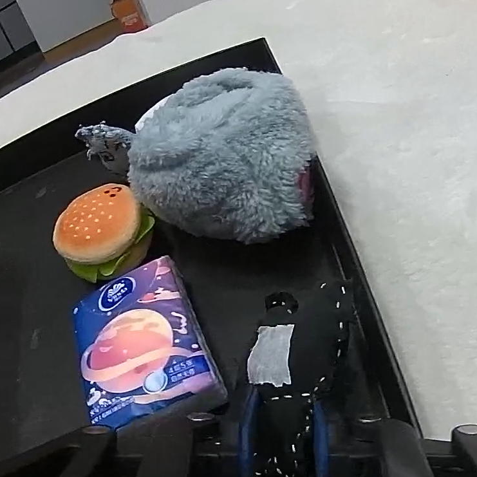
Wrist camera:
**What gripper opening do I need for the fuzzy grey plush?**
7.1 cm

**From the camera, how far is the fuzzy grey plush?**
16.0 cm

